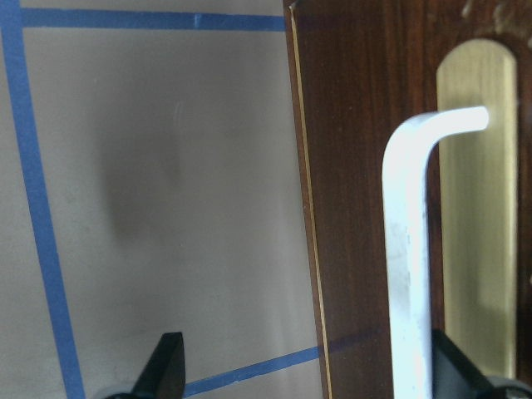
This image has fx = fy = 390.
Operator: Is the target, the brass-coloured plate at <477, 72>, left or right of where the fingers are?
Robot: Right
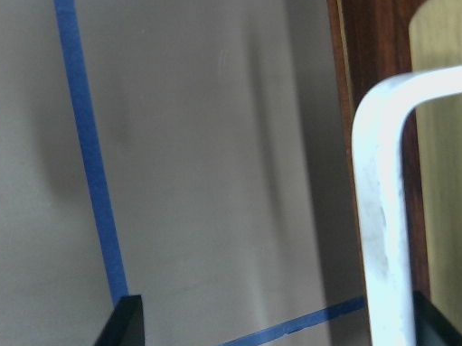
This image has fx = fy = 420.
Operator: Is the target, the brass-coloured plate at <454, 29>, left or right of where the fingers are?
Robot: Right
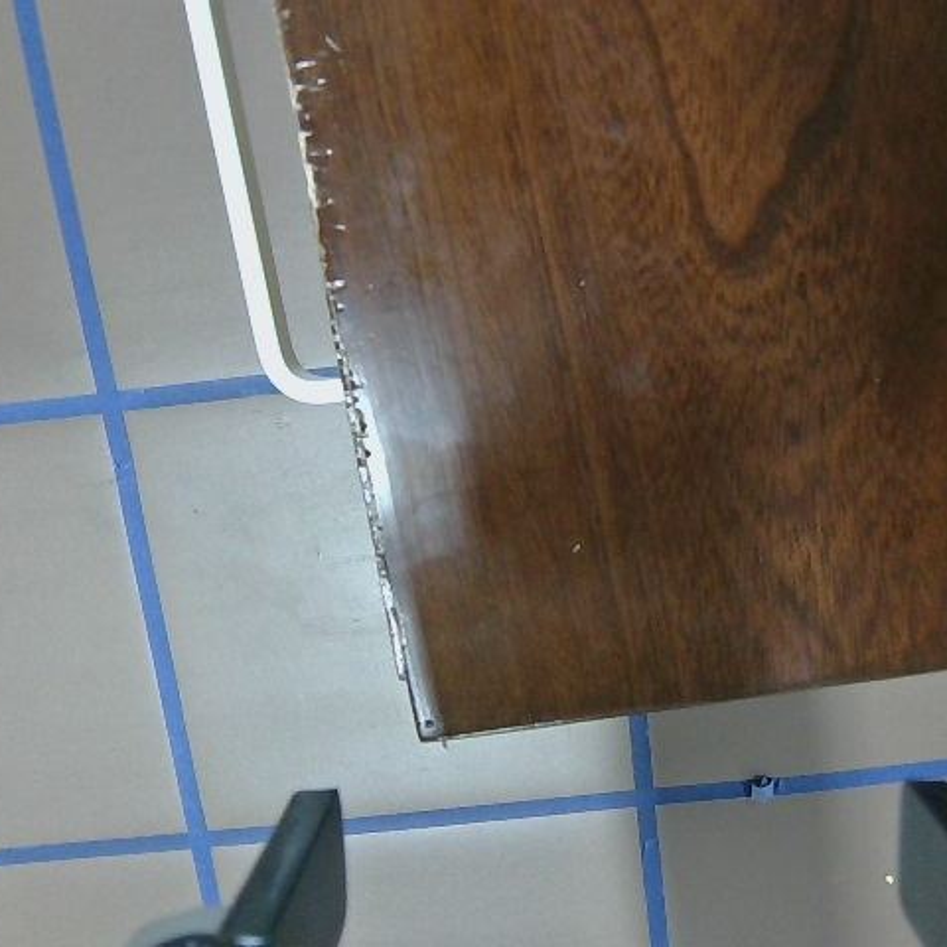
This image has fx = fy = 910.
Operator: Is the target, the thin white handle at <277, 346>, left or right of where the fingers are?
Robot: Left
